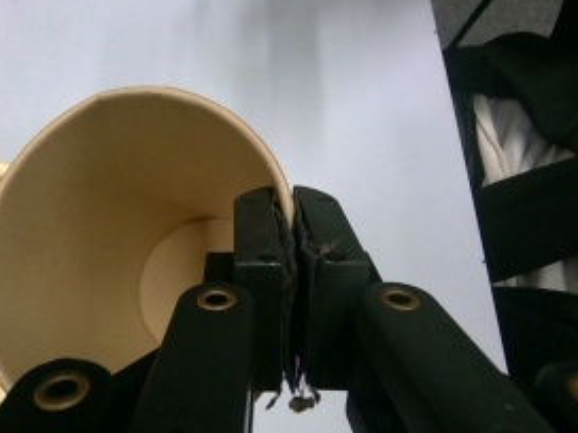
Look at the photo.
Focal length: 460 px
> Would the brown paper cup located at (107, 245) be more than 300 millimeters from the camera in this shot?
No
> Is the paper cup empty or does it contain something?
The visible interior of the paper cup appears to be empty.
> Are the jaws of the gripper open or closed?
The jaws of the gripper are closed, with only the thin rim of the cup between them.
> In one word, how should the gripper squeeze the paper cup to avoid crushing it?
Gently
> How do the surface at (60, 291) and the surface at (185, 71) compare, which is closer to the camera?
The surface at (60, 291)
